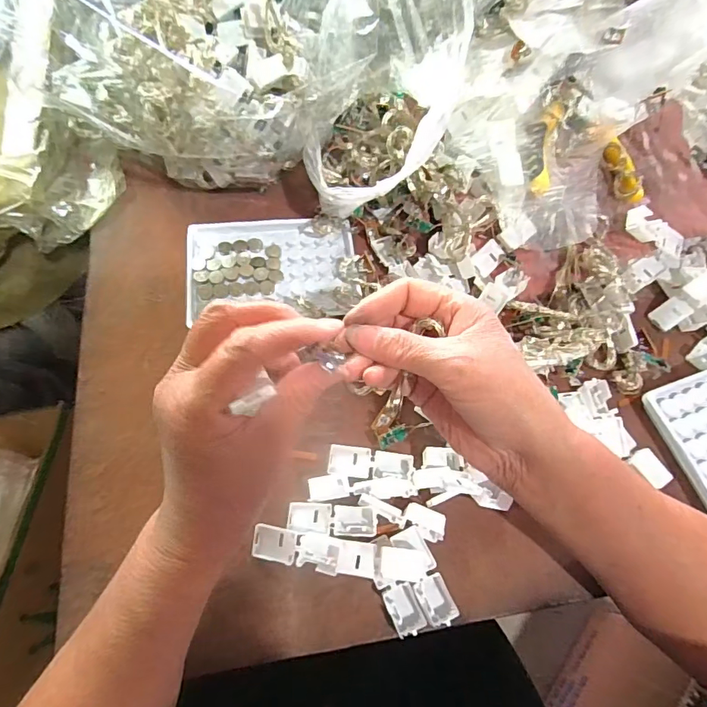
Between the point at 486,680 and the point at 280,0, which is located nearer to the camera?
the point at 280,0

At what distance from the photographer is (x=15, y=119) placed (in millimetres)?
373

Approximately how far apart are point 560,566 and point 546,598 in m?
0.022

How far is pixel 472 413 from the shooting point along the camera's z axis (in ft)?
0.745

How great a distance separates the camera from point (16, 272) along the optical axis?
0.434m

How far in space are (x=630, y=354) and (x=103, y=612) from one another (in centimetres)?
37.9

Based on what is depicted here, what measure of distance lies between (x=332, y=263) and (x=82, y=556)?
26.4 cm

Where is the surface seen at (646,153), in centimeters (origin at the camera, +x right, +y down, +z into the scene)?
(24.7, -16.9, 39.4)

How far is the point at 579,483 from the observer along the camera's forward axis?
22.8cm

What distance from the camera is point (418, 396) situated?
27.3cm

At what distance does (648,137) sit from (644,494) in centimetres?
31.6

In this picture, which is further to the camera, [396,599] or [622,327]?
[622,327]

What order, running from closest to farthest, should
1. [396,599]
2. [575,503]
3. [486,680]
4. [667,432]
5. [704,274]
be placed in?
[575,503]
[396,599]
[667,432]
[704,274]
[486,680]

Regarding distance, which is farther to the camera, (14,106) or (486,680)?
(486,680)

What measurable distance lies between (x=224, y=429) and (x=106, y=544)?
158mm

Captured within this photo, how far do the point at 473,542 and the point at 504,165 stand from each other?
27.3 centimetres

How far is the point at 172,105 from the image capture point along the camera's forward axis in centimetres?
34.3

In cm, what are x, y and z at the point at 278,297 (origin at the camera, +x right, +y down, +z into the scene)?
(-5.8, -4.3, 36.2)

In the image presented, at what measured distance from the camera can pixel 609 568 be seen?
0.254 metres

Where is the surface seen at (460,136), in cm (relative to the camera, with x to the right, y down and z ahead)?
(8.7, -17.6, 37.9)

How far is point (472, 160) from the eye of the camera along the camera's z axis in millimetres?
369

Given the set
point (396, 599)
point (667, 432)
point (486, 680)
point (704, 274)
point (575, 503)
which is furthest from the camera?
point (486, 680)

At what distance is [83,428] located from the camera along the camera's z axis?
31.4cm
